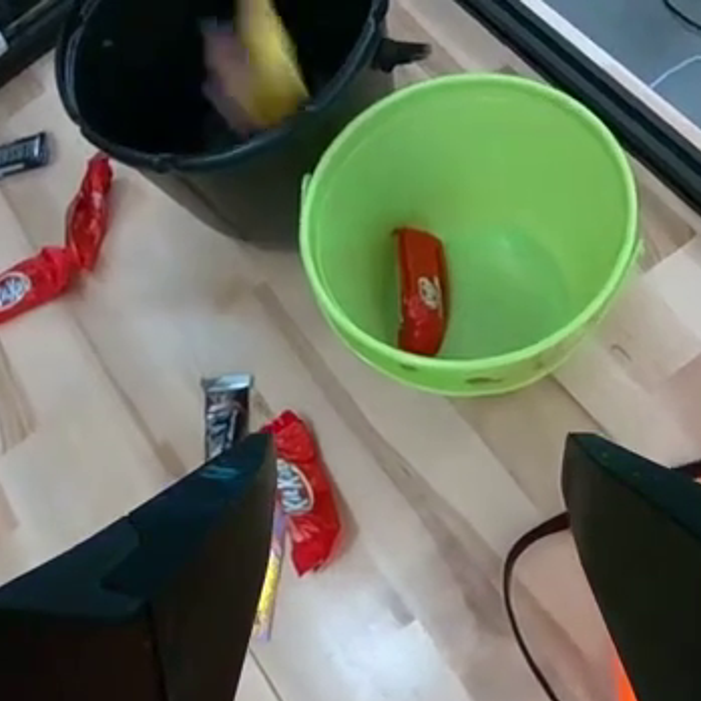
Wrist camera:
Which side of the image, left or right, is farther from the green bucket located at (469, 242)?

Left

Suppose the green bucket located at (469, 242) and a cup placed at the exact middle of the image trade positions. Which way does the cup travel, left or right?

Right

